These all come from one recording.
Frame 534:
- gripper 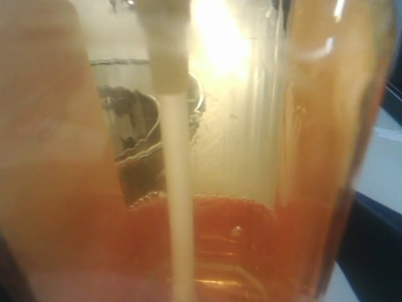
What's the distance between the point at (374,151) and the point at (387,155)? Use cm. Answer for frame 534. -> 1.2 centimeters
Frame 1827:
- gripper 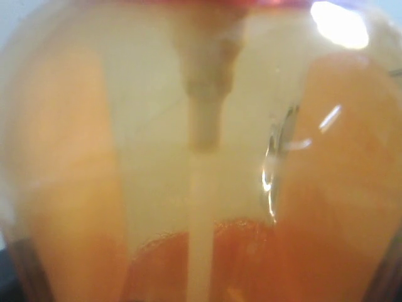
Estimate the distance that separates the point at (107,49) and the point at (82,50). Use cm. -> 2.0 centimeters
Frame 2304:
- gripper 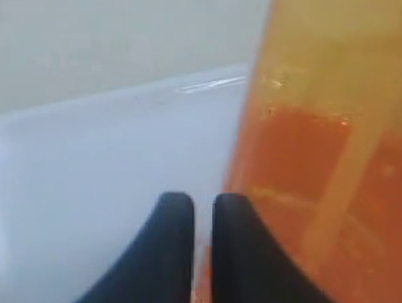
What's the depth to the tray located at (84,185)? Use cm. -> 31.5 centimeters
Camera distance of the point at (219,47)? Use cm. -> 38.9 centimeters
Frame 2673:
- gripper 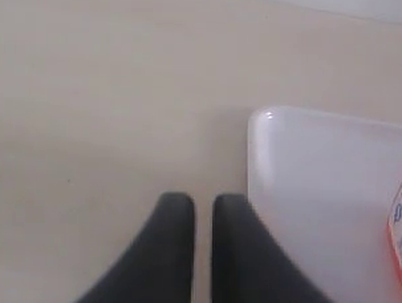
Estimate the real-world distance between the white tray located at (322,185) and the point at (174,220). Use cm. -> 33.3 centimeters
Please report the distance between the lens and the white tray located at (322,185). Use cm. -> 43.9 centimeters
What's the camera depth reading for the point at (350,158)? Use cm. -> 46.7 centimeters
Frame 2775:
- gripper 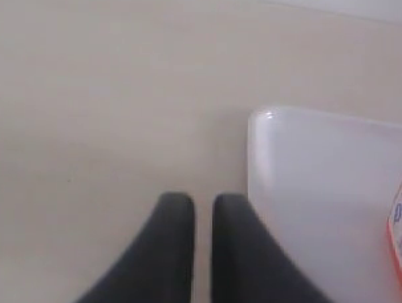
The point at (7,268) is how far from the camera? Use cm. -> 34.3 centimeters
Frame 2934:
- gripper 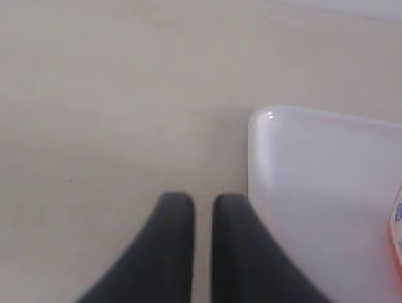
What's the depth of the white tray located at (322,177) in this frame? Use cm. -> 44.5 centimeters
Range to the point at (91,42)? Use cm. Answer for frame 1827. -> 26.4 centimeters
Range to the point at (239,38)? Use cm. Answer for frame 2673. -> 59.4 centimeters
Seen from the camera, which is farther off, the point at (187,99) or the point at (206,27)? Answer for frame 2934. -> the point at (206,27)
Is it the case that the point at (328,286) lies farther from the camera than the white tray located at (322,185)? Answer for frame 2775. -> no
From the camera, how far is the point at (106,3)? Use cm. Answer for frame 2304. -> 40.6 centimeters
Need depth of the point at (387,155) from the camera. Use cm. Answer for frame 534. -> 31.4 centimeters
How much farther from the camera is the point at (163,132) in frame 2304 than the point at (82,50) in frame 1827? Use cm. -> 8.0 centimeters
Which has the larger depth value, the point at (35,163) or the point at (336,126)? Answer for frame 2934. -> the point at (336,126)
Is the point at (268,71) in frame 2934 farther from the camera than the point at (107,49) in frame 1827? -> yes
